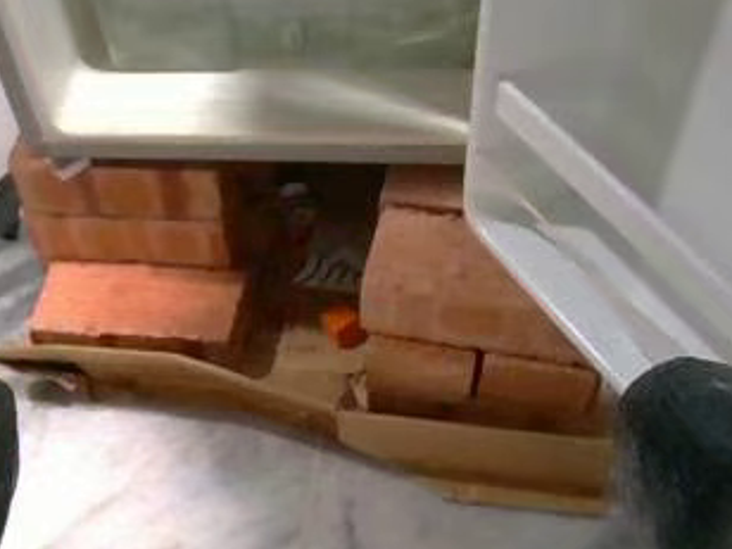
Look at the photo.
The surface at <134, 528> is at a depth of eight hundred fifty millimetres.
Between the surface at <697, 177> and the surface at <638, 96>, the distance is fifty-seven millimetres.
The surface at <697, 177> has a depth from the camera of five hundred seventy-eight millimetres.
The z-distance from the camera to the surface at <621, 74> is five hundred eighty-four millimetres.
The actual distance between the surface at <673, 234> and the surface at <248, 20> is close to four hundred thirty-eight millimetres.
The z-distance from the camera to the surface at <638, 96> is five hundred ninety millimetres.
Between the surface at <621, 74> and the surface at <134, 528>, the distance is five hundred fifty-eight millimetres.
